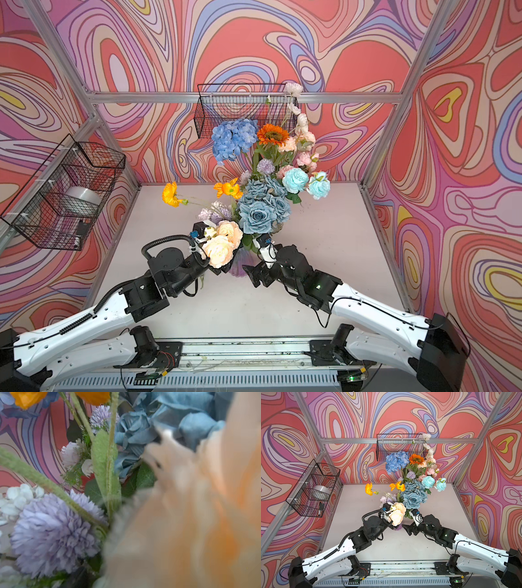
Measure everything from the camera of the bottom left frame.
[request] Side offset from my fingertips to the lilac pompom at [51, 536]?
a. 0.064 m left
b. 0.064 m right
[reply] a.
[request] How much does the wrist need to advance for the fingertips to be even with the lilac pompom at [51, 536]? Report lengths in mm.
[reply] 18 mm
